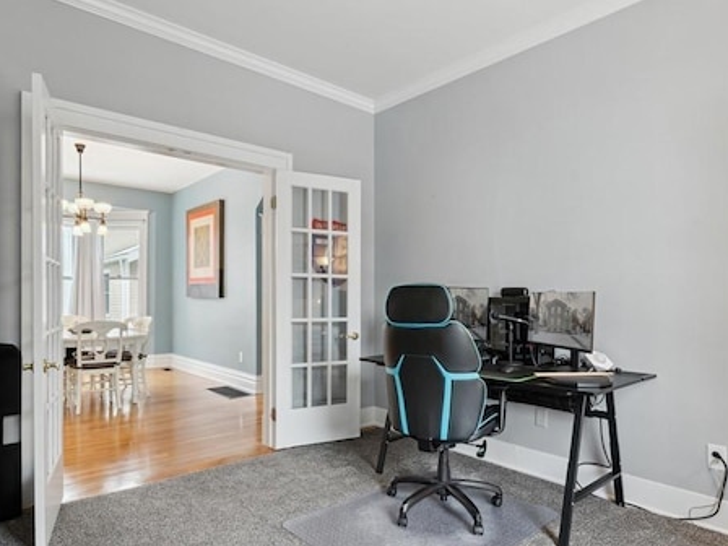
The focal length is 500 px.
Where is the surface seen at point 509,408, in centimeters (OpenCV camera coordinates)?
(99, 93, 334)

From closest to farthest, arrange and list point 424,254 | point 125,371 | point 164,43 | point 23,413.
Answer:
1. point 23,413
2. point 164,43
3. point 424,254
4. point 125,371

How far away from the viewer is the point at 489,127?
140 inches

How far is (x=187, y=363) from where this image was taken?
7367 millimetres

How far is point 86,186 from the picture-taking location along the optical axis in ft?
23.6

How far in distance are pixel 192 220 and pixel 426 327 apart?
567 cm

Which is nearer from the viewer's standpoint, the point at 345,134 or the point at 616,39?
the point at 616,39

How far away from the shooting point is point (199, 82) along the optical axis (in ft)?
11.3

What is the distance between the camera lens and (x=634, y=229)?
2.75 m

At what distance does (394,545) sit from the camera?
2.24 m

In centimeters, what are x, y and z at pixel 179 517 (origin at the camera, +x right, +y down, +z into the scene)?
(-96, 127, 254)

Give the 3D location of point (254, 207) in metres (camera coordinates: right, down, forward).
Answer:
(-1.32, -0.78, 6.05)

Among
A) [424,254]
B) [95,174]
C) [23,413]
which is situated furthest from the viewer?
[95,174]

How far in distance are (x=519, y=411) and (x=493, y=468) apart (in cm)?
42

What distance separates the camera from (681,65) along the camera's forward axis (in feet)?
8.58

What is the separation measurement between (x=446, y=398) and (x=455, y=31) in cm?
237

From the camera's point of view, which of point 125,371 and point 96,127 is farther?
point 125,371

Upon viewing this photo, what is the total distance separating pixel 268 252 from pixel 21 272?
1609mm

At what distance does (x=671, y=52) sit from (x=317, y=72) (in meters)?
2.37

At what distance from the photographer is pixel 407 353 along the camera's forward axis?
8.27ft

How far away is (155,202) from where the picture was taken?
25.5 ft

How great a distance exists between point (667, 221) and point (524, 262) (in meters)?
0.88

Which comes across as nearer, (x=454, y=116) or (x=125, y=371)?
(x=454, y=116)
